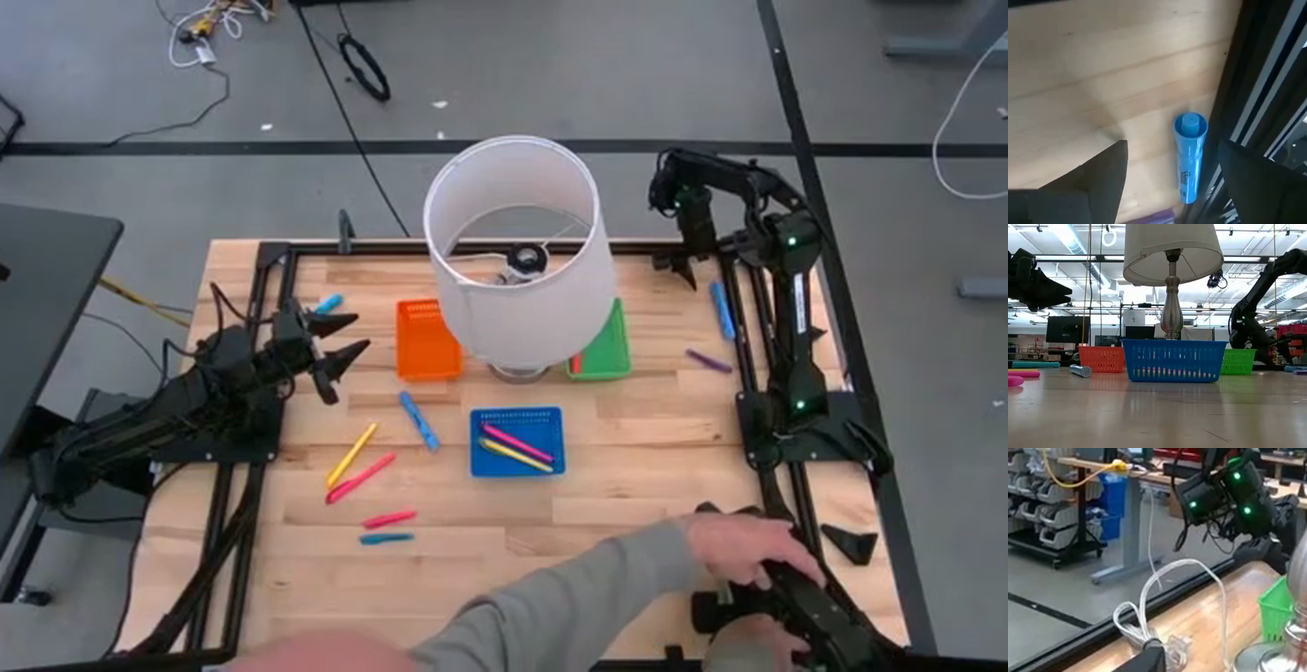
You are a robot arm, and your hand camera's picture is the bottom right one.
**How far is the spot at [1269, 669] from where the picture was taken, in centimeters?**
Roughly 36 centimeters.

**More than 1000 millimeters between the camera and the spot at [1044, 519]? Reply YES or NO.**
YES

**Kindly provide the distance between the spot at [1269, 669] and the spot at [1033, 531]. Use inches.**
Best guess: 113 inches.

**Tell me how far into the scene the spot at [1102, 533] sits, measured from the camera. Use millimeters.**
Roughly 3190 millimeters.

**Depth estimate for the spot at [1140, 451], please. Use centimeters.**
The camera is 246 centimeters from the spot at [1140, 451].

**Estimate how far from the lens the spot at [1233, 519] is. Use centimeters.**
Somewhere near 71 centimeters.

